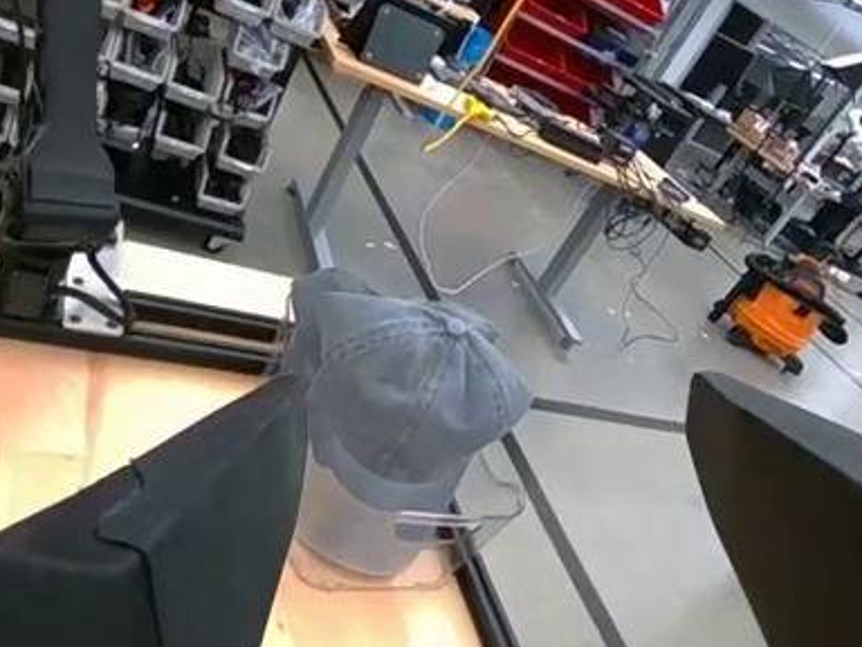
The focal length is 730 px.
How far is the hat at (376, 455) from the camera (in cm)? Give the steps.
Physical size ≈ 21.5 cm
Endpoints: (343, 564), (424, 302)
Size in the image = sqrt((424 - 343)^2 + (564 - 302)^2) = 274 px
Depth = focal length * physical size / size in the image = 730 * 21.5 / 274 = 57.3 cm
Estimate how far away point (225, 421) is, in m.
0.086
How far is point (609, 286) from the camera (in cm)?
401.5
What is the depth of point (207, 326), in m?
0.714
